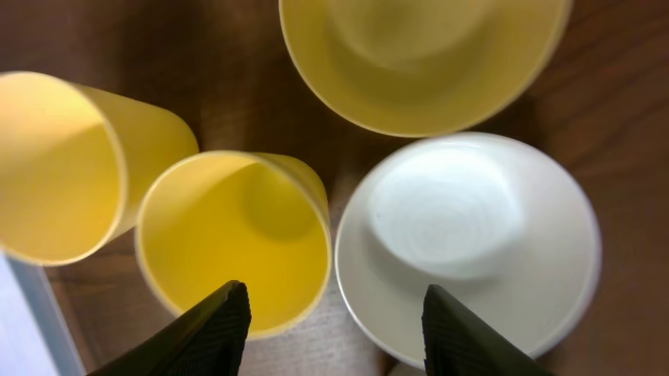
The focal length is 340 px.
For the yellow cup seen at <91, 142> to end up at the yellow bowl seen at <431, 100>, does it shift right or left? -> Right.
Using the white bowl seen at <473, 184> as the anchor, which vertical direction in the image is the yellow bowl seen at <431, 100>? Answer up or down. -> Up.
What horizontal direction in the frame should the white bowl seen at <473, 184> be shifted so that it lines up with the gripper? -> Left.
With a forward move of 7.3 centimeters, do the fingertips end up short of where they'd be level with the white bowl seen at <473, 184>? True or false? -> True.
